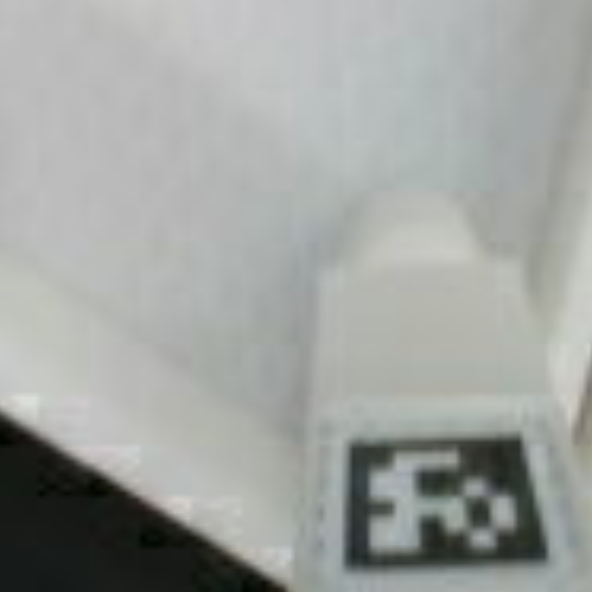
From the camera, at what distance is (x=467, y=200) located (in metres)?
0.186

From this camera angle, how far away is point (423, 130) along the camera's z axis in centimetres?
18.5

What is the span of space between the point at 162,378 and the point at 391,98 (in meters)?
0.051

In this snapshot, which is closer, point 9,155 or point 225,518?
point 225,518

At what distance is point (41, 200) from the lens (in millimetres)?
191

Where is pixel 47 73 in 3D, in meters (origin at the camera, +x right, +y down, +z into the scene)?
(-0.044, -0.022, 0.188)

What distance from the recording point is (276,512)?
0.562 feet

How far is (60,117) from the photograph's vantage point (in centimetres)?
18.9

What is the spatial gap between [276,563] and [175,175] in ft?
0.151

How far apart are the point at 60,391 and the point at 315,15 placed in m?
0.058

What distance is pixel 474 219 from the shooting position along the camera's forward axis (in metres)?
0.186

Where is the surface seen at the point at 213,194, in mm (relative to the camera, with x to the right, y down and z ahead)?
(-15, -10, 189)

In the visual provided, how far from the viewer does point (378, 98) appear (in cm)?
18.5

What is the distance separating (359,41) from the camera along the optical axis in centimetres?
18.3

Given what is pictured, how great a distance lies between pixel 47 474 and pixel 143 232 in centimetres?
3.5

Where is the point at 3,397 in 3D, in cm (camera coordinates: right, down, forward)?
(-4.6, 0.9, 16.7)

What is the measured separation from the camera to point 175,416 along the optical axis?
17.7cm

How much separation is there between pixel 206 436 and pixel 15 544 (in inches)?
1.96

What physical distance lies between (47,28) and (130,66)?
0.048ft
